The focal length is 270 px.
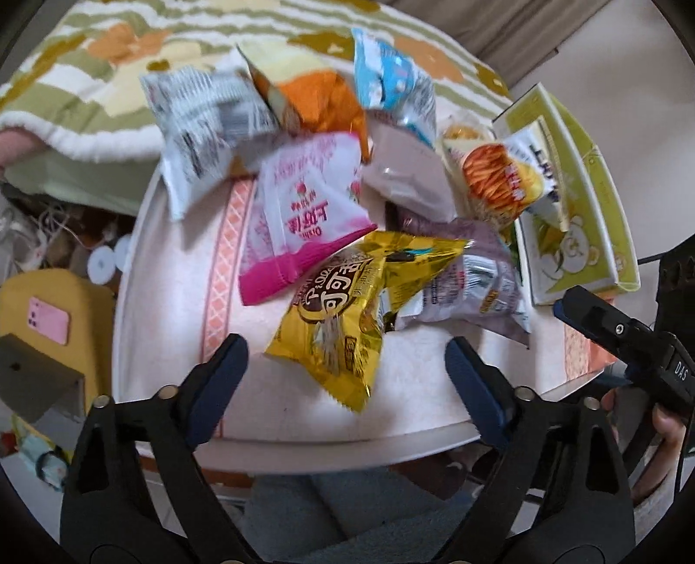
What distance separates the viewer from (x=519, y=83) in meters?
1.021

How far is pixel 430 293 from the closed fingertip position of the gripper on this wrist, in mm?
70

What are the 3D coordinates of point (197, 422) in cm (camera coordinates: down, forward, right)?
(4.9, 6.3, -4.6)

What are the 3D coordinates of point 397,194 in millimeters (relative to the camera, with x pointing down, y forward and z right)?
(-55, 198, 38)

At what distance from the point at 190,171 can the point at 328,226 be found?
0.282 feet

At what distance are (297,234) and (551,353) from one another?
1.230ft

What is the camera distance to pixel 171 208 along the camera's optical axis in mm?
127

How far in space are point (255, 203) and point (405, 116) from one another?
0.618ft

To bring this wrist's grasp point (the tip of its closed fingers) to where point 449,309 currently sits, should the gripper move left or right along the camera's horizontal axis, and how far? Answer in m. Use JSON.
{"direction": "right", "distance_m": 0.070}

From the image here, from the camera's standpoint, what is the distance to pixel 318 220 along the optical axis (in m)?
0.138

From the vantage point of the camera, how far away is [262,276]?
158 millimetres

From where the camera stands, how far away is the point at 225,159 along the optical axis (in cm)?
14.4

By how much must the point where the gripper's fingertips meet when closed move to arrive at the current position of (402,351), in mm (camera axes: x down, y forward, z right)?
(34, 75, 45)

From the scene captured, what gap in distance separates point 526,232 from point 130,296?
0.420m

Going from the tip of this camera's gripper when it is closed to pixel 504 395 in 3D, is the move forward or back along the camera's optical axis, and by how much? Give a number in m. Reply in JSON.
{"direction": "back", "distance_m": 0.063}

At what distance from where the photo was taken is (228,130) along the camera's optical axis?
13.6cm

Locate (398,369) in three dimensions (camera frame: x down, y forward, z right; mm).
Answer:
(83, 200, 41)

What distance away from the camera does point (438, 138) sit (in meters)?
0.280

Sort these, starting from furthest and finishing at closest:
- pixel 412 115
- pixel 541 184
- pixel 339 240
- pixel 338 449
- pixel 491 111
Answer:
pixel 491 111
pixel 412 115
pixel 541 184
pixel 338 449
pixel 339 240

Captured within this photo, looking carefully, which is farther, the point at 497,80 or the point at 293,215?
the point at 497,80

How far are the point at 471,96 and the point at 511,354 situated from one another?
0.906 metres

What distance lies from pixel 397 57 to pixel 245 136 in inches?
7.32

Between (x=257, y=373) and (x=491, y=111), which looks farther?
(x=491, y=111)

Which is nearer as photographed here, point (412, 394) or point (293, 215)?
point (293, 215)

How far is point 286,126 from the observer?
6.33 inches

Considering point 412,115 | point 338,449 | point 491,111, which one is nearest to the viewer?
point 338,449

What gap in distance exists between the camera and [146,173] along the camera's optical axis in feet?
1.197
